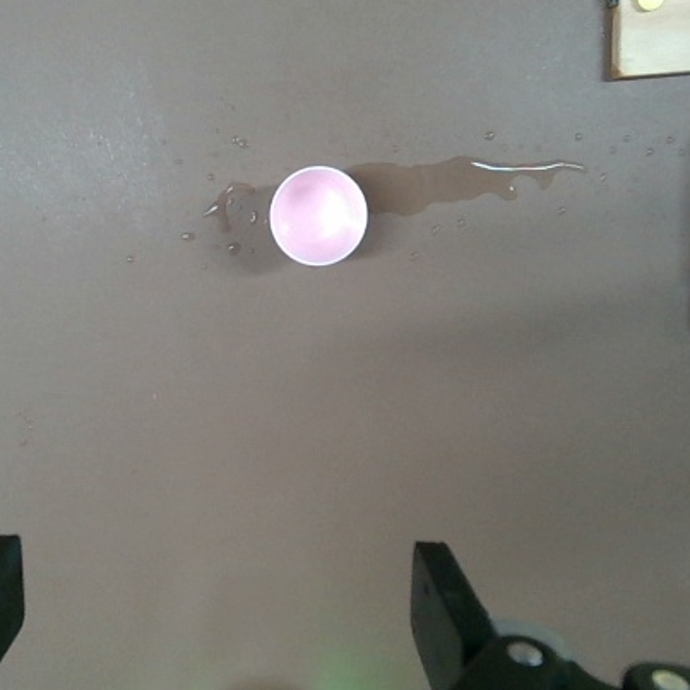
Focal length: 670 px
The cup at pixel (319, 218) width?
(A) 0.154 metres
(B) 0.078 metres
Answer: (B) 0.078 metres
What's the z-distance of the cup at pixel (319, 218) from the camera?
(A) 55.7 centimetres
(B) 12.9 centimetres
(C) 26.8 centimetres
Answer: (A) 55.7 centimetres
